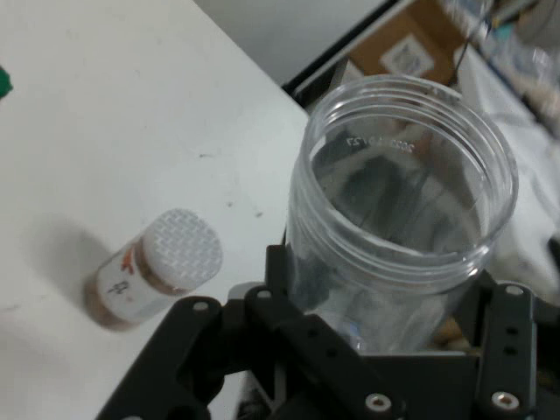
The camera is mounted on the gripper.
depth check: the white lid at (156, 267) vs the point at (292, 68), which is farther the point at (292, 68)
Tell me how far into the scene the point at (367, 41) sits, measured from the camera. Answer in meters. 1.273 meters
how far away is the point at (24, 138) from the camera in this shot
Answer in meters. 0.497 meters
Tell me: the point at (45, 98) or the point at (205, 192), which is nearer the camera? the point at (45, 98)
